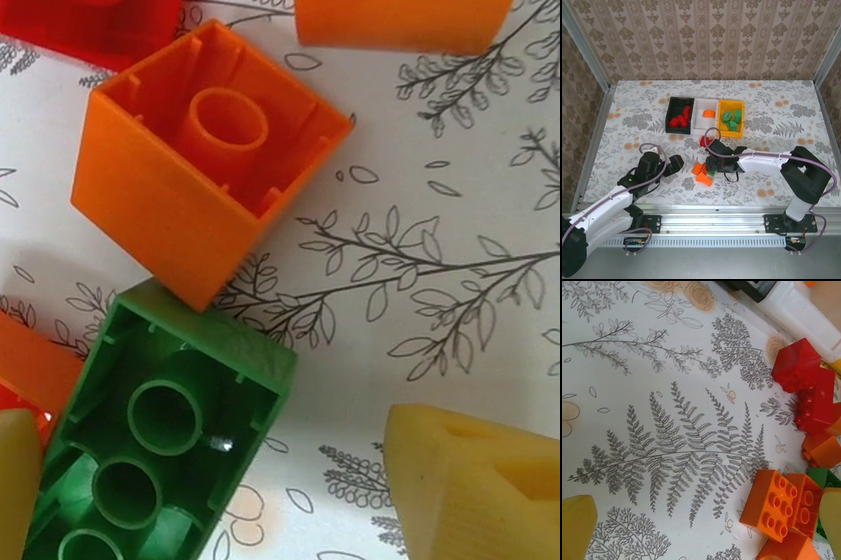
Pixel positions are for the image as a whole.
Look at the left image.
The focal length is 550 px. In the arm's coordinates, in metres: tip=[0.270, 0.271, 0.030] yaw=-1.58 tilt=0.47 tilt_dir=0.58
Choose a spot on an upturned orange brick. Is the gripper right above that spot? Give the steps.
Upturned orange brick: at (209, 157)
Where the gripper would land: (212, 432)
Gap right in the image ≈ 0.003 m
Gap up in the image ≈ 0.046 m
Image right, in the arm's axes = (cos(yaw), sin(yaw)) = (cos(-1.58), sin(-1.58)) = (-0.009, -1.000)
Image up, in the arm's axes = (-sin(yaw), cos(yaw)) = (1.000, -0.009)
Move = gap right × image right + gap up × image up = 0.003 × (-0.009, -1.000) + 0.046 × (1.000, -0.009) = (0.046, -0.003) m
Target = tip + move = (0.270, 0.271) + (0.046, -0.003) = (0.316, 0.268) m
Length of the move = √(0.046² + (-0.003)²) = 0.046 m
Lined up (within 0.02 m)? 0.046 ≥ 0.02, so no
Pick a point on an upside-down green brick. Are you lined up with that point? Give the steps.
Upside-down green brick: at (160, 427)
Where the gripper would land: (212, 432)
Gap right in the image ≈ -0.008 m
Gap up in the image ≈ 0.001 m
Image right, in the arm's axes = (cos(yaw), sin(yaw)) = (cos(-1.58), sin(-1.58)) = (-0.009, -1.000)
Image up, in the arm's axes = (-sin(yaw), cos(yaw)) = (1.000, -0.009)
Move = gap right × image right + gap up × image up = -0.008 × (-0.009, -1.000) + 0.001 × (1.000, -0.009) = (0.001, 0.008) m
Target = tip + move = (0.270, 0.271) + (0.001, 0.008) = (0.271, 0.279) m
Length of the move = √(0.001² + 0.008²) = 0.008 m
Lined up (within 0.02 m)? 0.008 < 0.02, so yes
